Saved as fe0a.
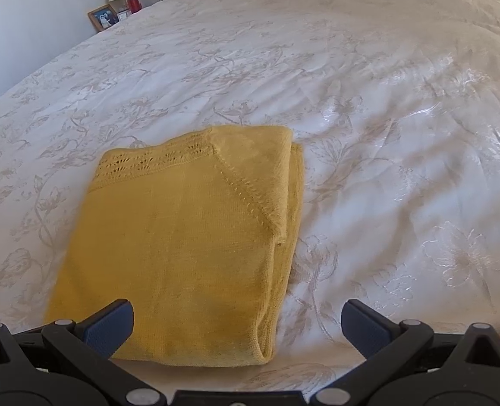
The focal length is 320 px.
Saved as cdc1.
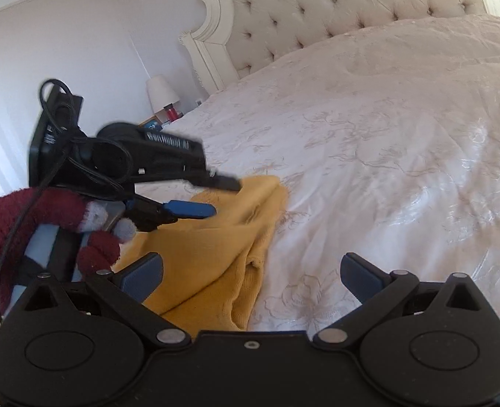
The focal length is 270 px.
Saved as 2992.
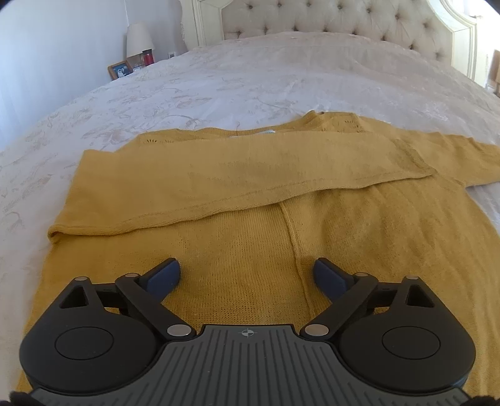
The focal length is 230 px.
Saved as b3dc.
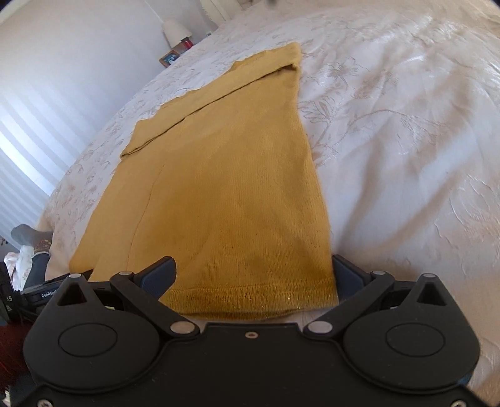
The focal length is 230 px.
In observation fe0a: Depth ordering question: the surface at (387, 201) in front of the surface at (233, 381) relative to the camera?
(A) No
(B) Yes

A

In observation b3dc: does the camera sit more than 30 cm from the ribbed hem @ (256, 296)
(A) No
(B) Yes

A

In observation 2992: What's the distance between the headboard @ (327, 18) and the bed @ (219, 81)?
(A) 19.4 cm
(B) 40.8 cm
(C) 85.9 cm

C

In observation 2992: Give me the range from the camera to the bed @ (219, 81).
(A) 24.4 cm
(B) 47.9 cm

B

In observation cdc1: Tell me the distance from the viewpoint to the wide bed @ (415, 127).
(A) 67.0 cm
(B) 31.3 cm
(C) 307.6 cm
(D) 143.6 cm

B

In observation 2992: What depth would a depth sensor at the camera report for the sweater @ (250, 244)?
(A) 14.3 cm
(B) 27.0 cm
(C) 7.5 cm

A

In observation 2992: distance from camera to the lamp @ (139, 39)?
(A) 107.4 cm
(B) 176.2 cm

A

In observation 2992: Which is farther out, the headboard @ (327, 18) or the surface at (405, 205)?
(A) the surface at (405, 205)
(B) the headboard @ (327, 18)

B

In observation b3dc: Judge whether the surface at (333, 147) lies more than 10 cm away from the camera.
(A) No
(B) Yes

B

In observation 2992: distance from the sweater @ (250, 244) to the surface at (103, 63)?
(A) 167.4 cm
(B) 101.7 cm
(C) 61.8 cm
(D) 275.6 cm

A

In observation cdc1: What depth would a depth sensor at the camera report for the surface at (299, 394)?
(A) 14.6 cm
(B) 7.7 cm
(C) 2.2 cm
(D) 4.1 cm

D

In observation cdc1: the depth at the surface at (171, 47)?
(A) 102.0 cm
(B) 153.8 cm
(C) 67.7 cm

B

